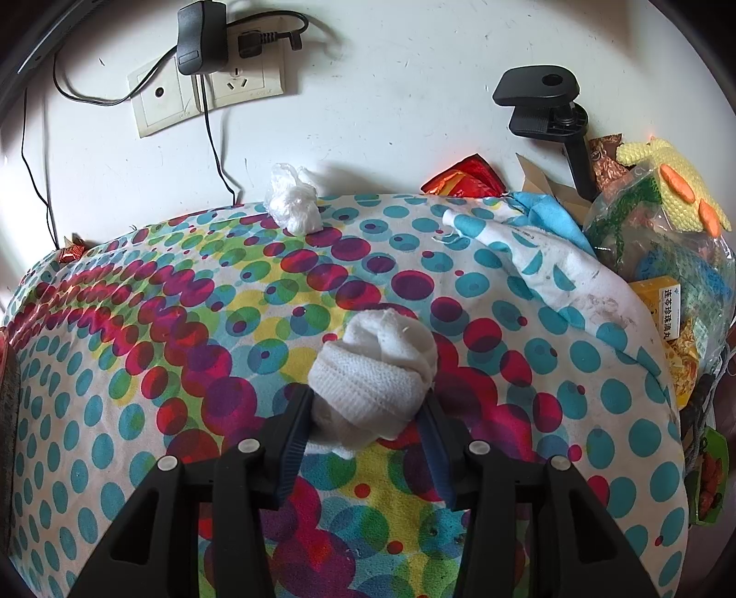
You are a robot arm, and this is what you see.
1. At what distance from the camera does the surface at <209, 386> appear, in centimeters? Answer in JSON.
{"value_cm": 13.8}
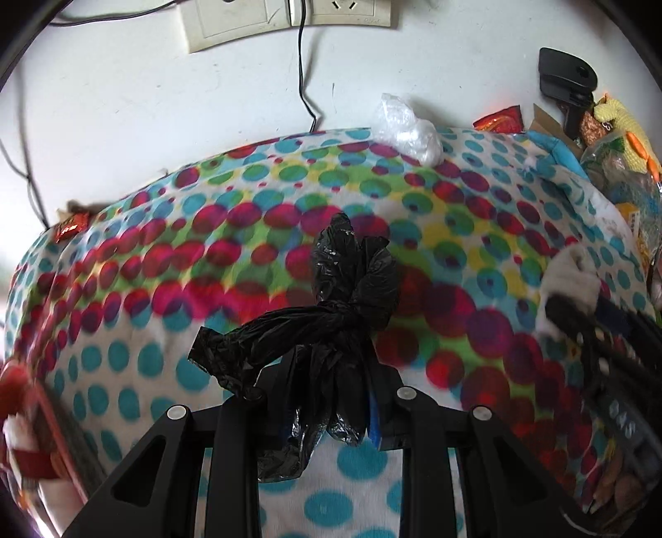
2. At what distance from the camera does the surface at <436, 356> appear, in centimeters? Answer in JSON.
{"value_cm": 12.6}
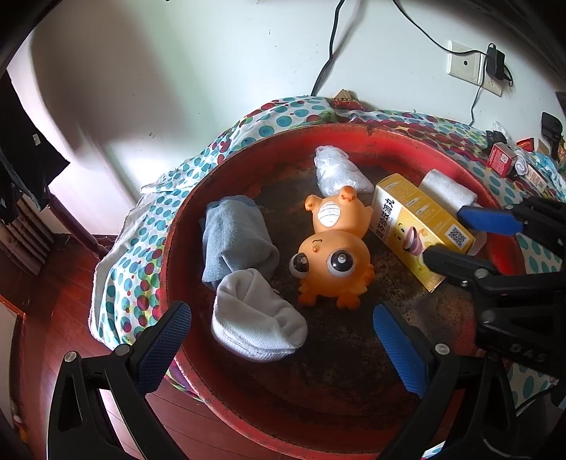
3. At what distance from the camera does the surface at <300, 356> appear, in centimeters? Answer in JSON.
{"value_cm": 13.5}
